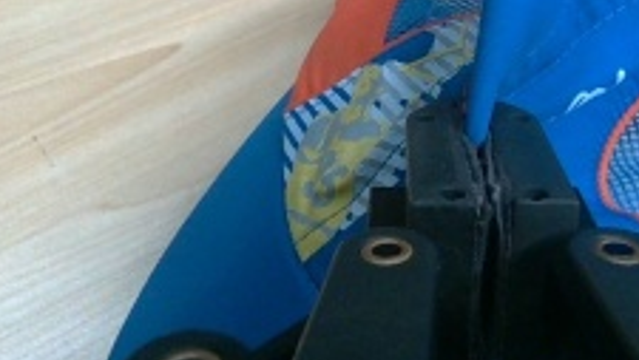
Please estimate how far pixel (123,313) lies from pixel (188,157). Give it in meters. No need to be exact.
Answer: Looks like 0.06 m.
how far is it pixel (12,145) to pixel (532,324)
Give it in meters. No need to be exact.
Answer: I get 0.20 m.
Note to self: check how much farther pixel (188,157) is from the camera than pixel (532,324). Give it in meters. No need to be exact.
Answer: 0.15 m behind.
